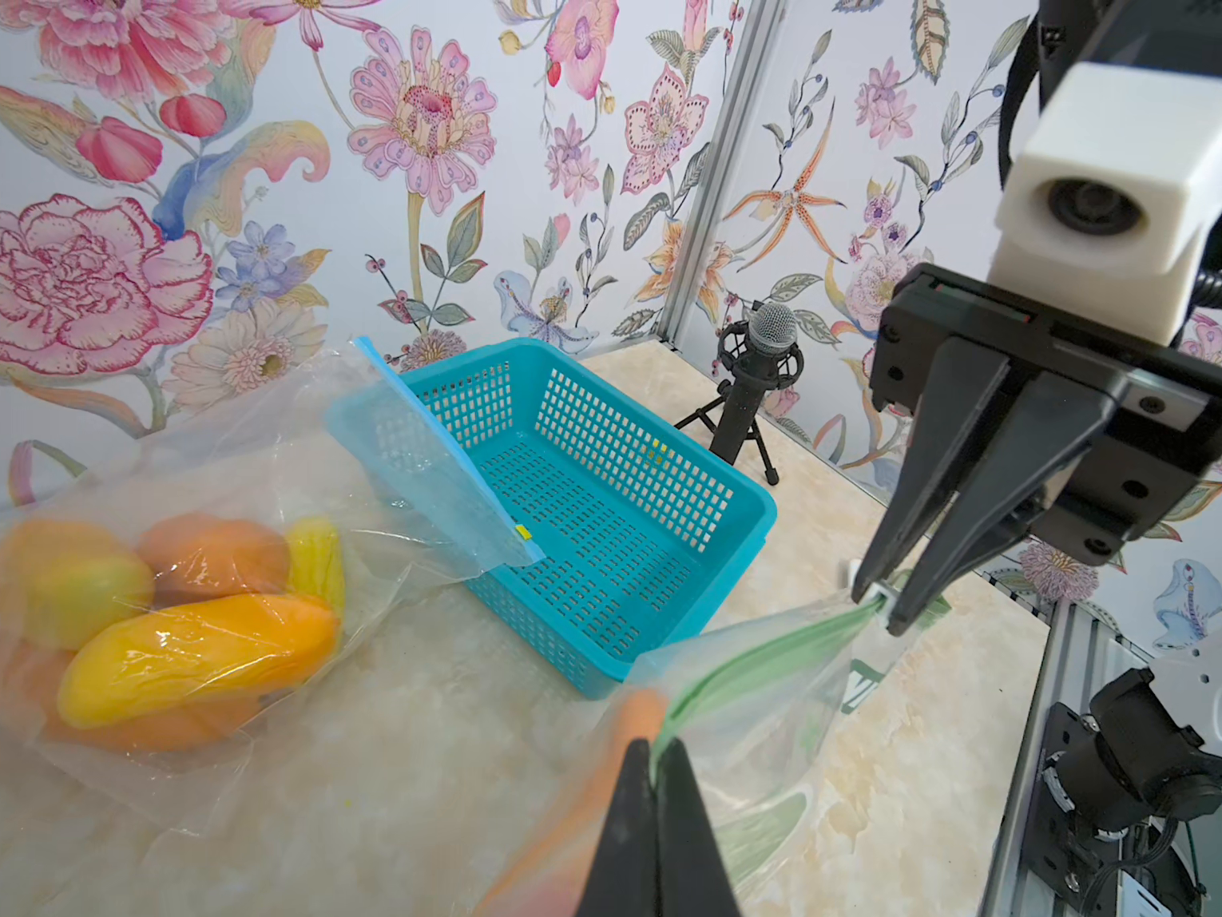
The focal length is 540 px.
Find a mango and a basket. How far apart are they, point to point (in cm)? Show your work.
Mango: at (236, 647), depth ≈ 28.0 cm
Basket: at (646, 521), depth ≈ 59.2 cm
Gap in the image plane ≈ 20.9 cm
Depth gap = 59.2 - 28.0 = 31.2 cm
Total distance = sqrt(gap in the image plane^2 + depth gap^2) = sqrt(20.9^2 + 31.2^2) = 37.6 cm
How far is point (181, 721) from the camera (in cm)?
28.1
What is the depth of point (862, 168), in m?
0.745
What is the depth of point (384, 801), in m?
0.353
